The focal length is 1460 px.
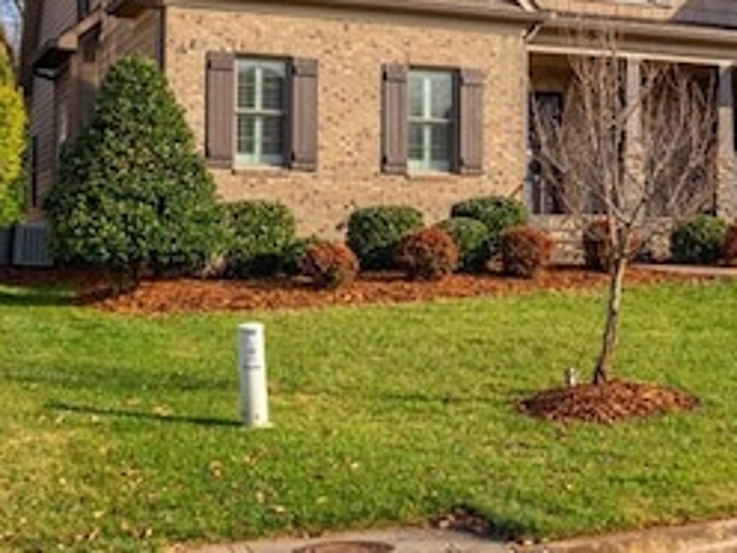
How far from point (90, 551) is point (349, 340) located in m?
6.54

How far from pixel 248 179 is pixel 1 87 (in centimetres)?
384

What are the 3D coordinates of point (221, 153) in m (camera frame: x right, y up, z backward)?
(-1.92, 1.64, -19.91)

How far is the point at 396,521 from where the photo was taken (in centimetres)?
834

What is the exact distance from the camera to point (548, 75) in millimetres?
24341

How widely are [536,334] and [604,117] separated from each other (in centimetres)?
263

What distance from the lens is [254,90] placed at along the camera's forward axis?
801 inches

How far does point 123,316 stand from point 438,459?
726cm

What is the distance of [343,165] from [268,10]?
2.32 m

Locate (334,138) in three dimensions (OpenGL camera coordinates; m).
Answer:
(-0.46, 1.92, -20.54)

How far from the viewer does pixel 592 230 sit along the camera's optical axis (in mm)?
20391

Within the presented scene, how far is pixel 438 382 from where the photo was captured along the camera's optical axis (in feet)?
39.5

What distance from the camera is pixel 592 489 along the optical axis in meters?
8.68

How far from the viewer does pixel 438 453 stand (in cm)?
963

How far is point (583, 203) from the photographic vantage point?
63.2 ft

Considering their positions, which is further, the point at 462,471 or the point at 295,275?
the point at 295,275

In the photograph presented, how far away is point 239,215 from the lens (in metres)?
19.0

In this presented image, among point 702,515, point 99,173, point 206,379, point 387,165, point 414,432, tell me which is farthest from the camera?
point 387,165

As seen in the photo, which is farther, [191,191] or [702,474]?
[191,191]

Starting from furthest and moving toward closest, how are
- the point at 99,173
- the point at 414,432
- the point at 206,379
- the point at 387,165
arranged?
the point at 387,165 > the point at 99,173 > the point at 206,379 > the point at 414,432

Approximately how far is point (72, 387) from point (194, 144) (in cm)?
752

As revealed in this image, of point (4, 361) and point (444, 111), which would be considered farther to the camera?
point (444, 111)

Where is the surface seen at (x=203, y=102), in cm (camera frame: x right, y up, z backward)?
(-215, 231, -1990)
